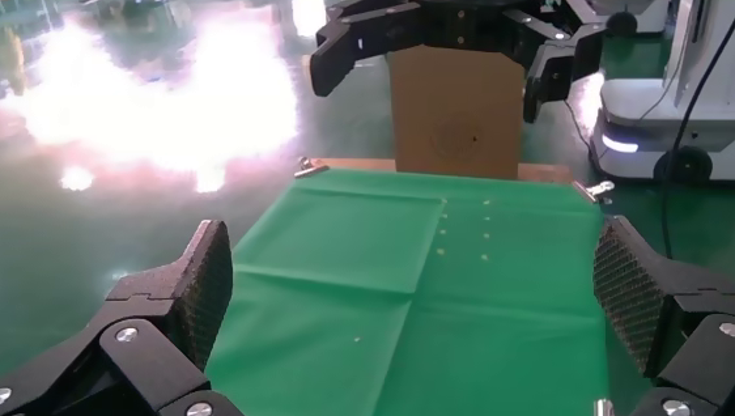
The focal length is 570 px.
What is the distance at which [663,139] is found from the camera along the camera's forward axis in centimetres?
225.4

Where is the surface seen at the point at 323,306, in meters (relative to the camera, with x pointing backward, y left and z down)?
(-0.835, 0.064, 0.145)

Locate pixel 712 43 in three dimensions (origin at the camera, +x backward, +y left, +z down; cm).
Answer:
(-202.5, -124.7, -59.4)

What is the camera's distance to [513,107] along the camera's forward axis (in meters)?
1.76

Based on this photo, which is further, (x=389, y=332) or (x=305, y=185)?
(x=305, y=185)

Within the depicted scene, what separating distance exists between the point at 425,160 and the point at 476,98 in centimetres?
26.9

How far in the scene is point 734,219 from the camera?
2023 millimetres

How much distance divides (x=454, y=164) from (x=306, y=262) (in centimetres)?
107.4

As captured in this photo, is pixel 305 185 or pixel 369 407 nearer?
pixel 369 407

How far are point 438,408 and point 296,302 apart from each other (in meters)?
0.27

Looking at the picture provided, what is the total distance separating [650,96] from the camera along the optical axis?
234.5cm

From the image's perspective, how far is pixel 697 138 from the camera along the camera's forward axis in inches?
85.04

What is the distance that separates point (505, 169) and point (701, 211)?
0.81 metres

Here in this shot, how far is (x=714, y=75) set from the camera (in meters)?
2.10

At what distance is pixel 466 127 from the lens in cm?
181.4

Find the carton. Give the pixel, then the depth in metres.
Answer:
(457,127), 1.817 metres

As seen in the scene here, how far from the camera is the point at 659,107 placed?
88.79 inches
